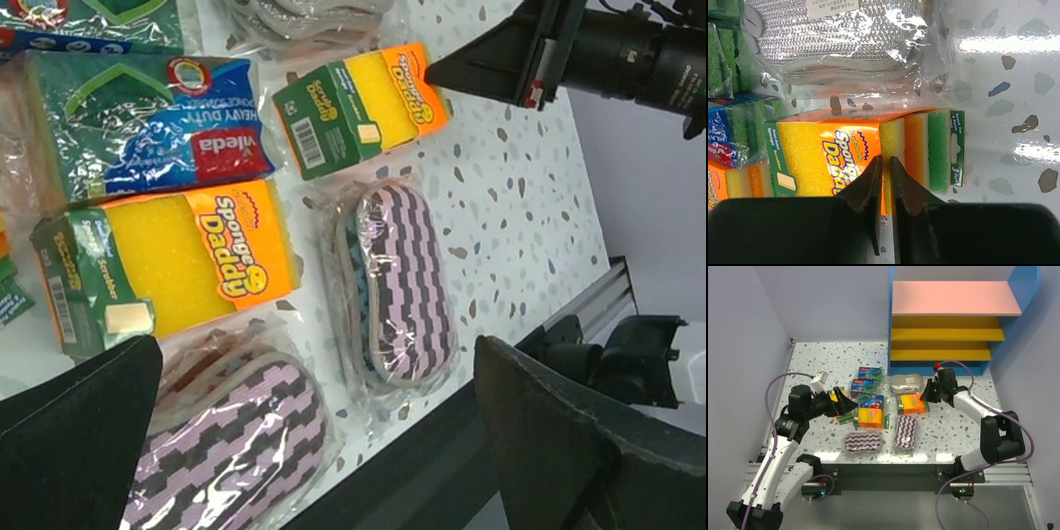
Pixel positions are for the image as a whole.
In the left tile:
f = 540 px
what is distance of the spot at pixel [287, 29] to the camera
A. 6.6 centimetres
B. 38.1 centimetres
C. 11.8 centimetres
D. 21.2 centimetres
B. 38.1 centimetres

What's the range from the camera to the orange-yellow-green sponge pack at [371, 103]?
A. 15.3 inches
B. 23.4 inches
A. 15.3 inches

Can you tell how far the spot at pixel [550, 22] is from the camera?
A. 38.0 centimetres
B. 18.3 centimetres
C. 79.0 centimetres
A. 38.0 centimetres

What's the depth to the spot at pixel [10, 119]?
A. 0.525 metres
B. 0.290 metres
B. 0.290 metres

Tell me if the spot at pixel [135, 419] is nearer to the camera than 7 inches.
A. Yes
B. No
A. Yes

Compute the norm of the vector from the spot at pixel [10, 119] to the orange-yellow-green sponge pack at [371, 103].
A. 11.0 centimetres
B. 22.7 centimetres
B. 22.7 centimetres

